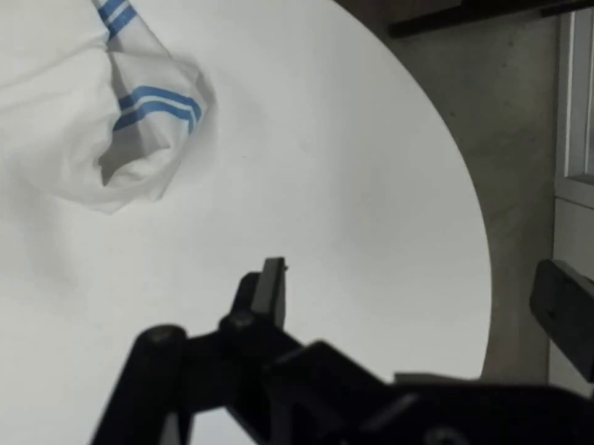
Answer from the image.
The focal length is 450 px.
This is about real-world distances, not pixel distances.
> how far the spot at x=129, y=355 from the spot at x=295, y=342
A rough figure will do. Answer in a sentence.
The segment joining the spot at x=129, y=355 and the spot at x=295, y=342 has a length of 38mm.
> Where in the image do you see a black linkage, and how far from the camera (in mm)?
x=321, y=383, 88mm
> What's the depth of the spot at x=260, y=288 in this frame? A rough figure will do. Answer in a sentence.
The spot at x=260, y=288 has a depth from the camera of 135mm.
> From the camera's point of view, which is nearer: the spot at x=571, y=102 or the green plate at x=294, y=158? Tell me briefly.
I can't find the green plate in this picture.
